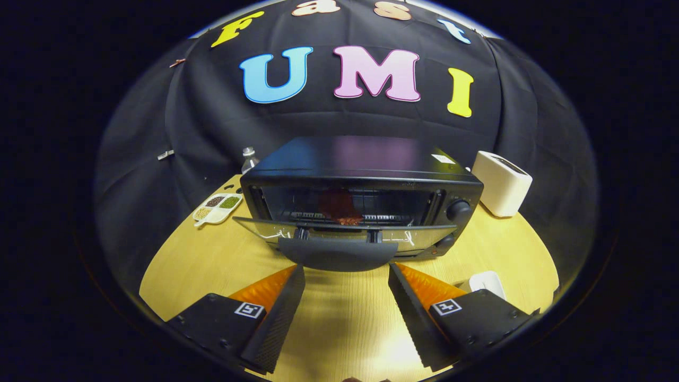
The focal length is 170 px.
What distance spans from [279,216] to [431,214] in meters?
0.240

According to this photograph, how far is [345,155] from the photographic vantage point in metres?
0.248

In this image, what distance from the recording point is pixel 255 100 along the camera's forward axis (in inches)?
20.90

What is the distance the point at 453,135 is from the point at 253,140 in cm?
90.3

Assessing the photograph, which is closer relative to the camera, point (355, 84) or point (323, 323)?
point (323, 323)

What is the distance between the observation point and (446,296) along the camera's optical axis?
0.075 meters

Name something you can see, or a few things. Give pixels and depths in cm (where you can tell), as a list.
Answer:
- small white sticker (443, 158): 24.5 cm
- square black-and-white marker (249, 310): 6.0 cm
- black toaster oven (360, 201)

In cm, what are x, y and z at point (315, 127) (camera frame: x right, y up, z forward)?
(-11.8, 32.7, 63.8)

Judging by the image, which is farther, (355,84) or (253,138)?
(253,138)

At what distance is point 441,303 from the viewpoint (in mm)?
64

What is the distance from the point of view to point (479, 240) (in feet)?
1.013

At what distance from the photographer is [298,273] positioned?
12.7 cm

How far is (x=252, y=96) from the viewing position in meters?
0.516

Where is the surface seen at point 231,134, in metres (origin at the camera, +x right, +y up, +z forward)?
(-0.487, 0.314, 0.584)

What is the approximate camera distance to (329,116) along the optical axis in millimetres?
618

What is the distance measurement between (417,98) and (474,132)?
379mm

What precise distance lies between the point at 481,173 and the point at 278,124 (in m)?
0.778

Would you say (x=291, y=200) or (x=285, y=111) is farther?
(x=285, y=111)
